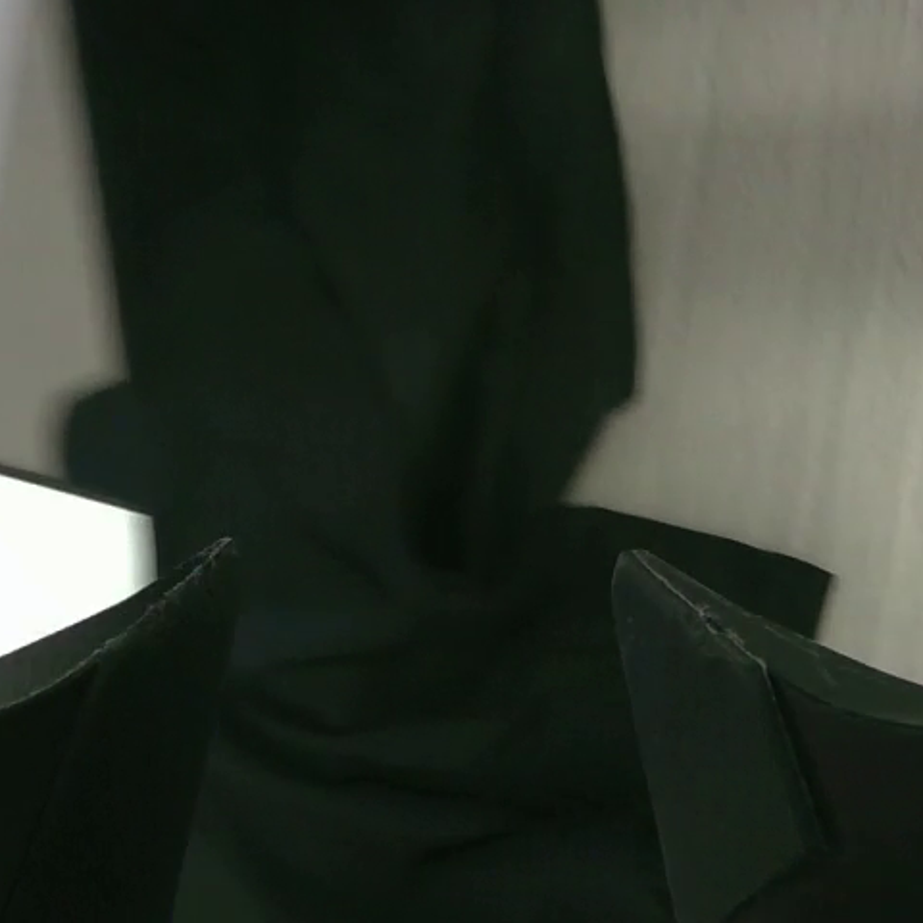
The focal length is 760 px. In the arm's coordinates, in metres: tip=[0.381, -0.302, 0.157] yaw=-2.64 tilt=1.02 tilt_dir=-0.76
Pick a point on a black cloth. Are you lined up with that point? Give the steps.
Black cloth: pixel (366, 197)
Spot straight below the gripper: (604, 541)
Error right in the image ≈ -0.093 m
Error up in the image ≈ 0.140 m
Image right, in the arm's axes = (cos(yaw), sin(yaw)) = (cos(-2.64), sin(-2.64)) = (-0.877, -0.481)
Image up, in the arm's axes = (-sin(yaw), cos(yaw)) = (0.481, -0.877)
Move = error right × image right + error up × image up = -0.093 × (-0.877, -0.481) + 0.140 × (0.481, -0.877) = (0.149, -0.078) m
Goal = tip + move = (0.381, -0.302) + (0.149, -0.078) = (0.530, -0.380) m
Distance to move = √(0.149² + (-0.078)²) = 0.168 m
Lined up (within 0.02 m)? 0.168 ≥ 0.02, so no
